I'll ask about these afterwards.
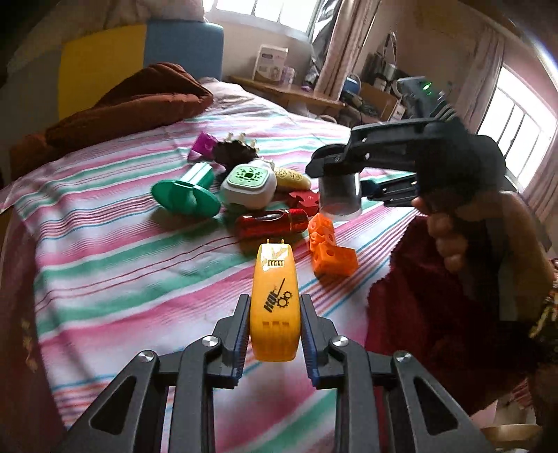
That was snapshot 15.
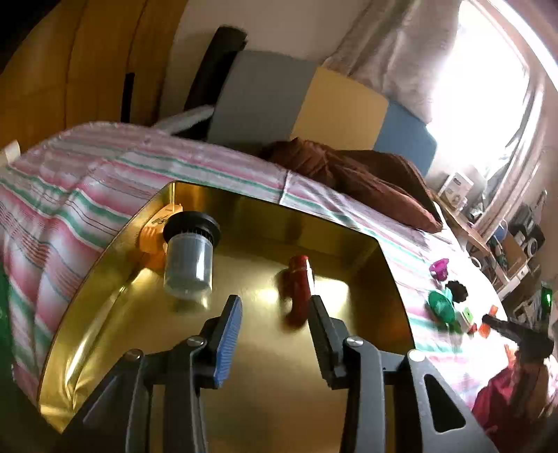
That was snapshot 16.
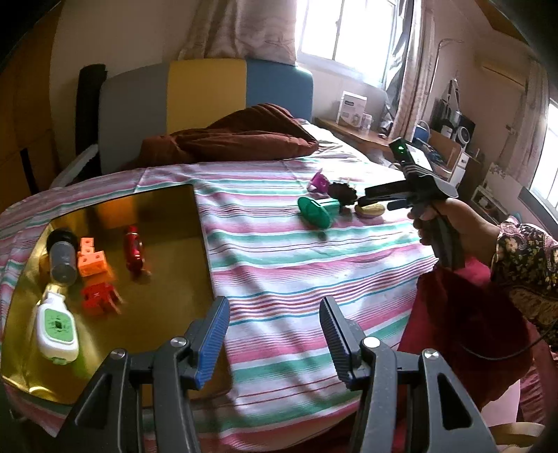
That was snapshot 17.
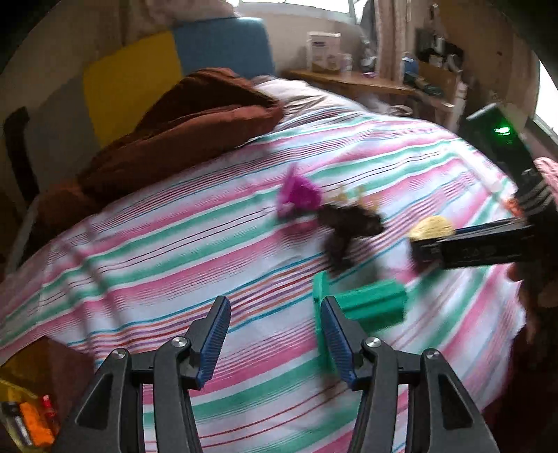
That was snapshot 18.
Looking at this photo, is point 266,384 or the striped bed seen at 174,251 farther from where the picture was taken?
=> The striped bed seen at 174,251.
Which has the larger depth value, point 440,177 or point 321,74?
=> Point 321,74.
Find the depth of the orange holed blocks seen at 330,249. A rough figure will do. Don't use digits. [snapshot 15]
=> One hundred ninety-nine millimetres.
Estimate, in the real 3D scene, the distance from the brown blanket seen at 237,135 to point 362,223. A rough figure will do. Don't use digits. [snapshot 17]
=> Three hundred ninety-six millimetres.
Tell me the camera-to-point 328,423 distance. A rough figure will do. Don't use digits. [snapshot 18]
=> One hundred two millimetres.
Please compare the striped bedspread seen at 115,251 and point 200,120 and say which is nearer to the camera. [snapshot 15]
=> The striped bedspread seen at 115,251.
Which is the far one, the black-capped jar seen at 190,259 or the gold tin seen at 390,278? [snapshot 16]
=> The gold tin.
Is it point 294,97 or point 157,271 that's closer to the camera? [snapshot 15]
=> Point 157,271.
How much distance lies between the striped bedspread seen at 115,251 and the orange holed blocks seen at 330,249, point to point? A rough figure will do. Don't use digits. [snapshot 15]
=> Two hundred two millimetres.
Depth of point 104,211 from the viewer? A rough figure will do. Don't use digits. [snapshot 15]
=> One hundred eighty-one millimetres.
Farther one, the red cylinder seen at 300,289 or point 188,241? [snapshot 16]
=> The red cylinder seen at 300,289.
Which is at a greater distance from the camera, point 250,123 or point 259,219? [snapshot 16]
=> Point 250,123.
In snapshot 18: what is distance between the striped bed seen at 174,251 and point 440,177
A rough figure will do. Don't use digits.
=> Three hundred ninety-seven millimetres.
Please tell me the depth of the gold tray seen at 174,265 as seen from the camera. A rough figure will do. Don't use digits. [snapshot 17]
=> Two hundred forty-four millimetres.
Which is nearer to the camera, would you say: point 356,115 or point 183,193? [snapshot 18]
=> Point 183,193.
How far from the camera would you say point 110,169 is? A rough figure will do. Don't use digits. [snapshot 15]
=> Two hundred thirty millimetres.
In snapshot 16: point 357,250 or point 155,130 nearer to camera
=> Point 357,250.
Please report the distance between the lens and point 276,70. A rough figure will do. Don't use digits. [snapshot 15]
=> Nine hundred fourteen millimetres.
